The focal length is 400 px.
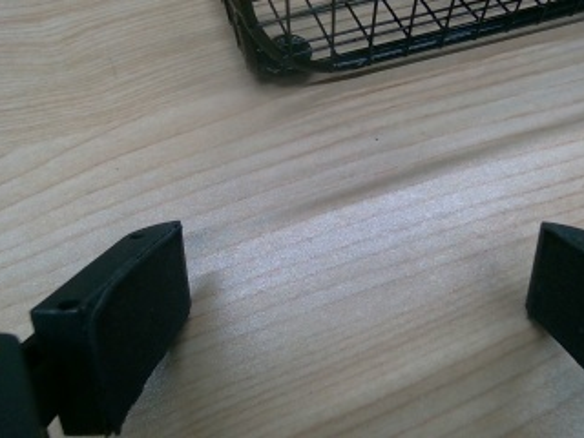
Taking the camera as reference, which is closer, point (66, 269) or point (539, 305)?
point (539, 305)

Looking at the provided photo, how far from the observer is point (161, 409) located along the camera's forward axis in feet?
0.30

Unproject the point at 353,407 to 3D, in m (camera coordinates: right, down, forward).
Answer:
(0.014, 0.043, 0.089)

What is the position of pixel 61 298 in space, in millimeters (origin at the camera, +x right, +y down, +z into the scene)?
(-34, 12, 61)

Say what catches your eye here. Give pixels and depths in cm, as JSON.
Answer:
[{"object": "basket", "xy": [406, 31], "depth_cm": 14.1}]

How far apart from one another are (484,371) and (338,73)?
10.2 cm

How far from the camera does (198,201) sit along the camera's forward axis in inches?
4.59

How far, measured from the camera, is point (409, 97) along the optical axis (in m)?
0.13

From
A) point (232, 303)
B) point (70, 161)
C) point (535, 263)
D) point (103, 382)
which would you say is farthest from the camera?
point (70, 161)

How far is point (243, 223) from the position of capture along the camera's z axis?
11.3cm

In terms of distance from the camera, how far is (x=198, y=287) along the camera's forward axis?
105mm

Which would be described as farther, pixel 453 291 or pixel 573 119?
pixel 573 119

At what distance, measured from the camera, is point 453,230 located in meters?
0.11

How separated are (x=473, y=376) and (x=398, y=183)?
0.06 metres

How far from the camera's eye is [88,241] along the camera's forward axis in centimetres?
11.3

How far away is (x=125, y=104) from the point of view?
0.444 ft

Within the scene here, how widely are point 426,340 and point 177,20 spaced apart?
0.467ft

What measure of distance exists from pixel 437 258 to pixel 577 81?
3.42 inches
